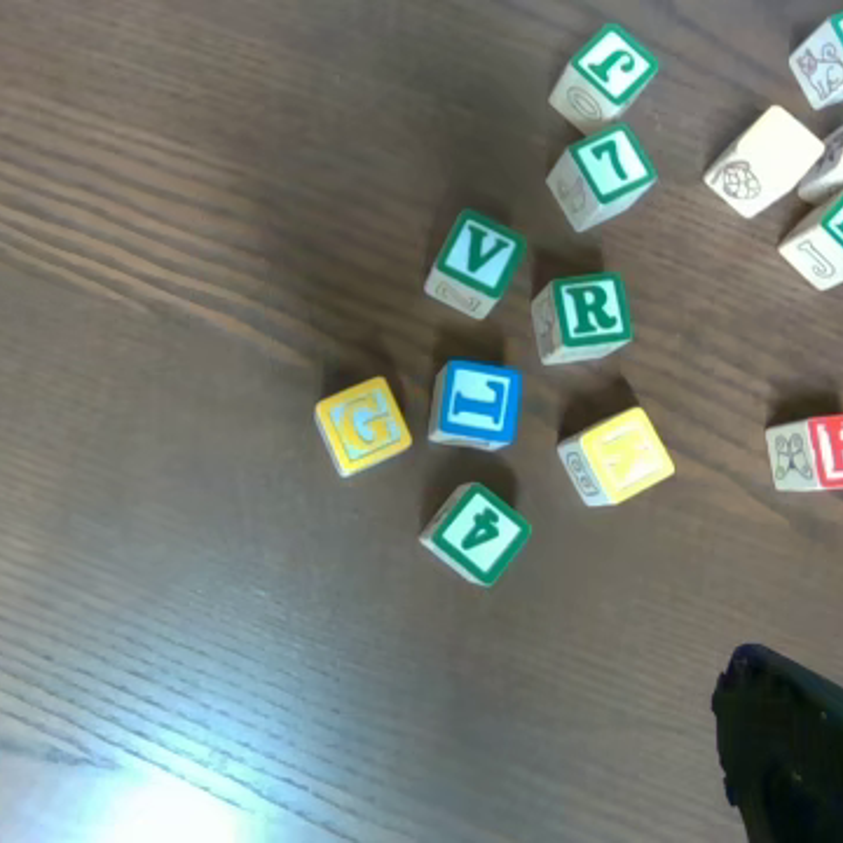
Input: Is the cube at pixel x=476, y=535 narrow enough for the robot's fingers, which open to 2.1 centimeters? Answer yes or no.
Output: no
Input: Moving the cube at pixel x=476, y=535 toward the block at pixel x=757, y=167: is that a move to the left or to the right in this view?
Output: right
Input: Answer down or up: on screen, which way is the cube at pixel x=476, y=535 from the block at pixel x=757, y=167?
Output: down
